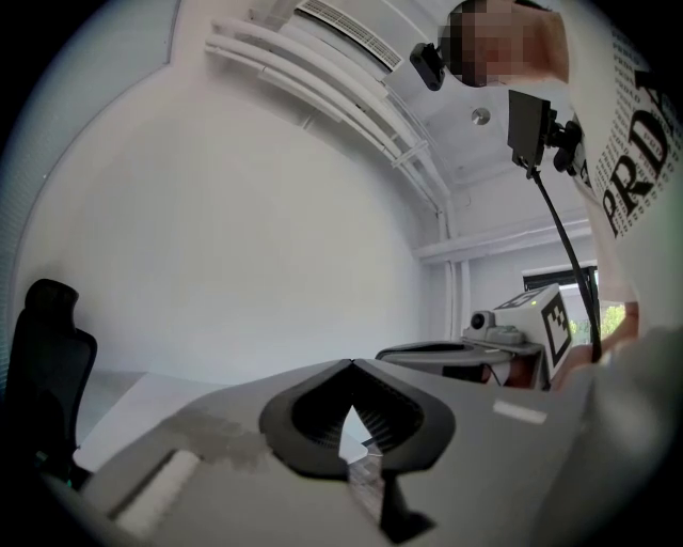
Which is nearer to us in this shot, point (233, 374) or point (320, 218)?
point (233, 374)
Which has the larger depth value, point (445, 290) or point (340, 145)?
point (445, 290)
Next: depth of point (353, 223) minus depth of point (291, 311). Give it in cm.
38.6
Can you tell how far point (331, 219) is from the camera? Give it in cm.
118.0
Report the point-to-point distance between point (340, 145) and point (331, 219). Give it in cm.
86.7
